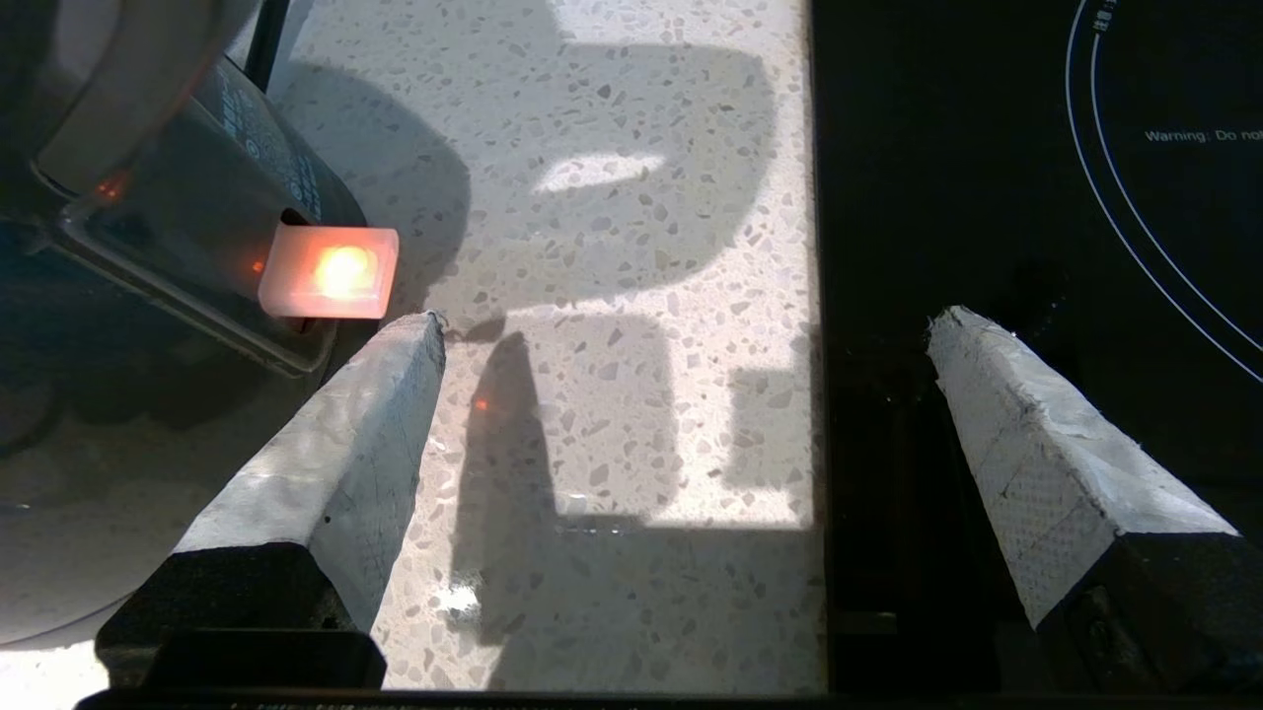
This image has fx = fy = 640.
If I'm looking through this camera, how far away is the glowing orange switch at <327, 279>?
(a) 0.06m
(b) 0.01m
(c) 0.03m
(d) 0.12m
d
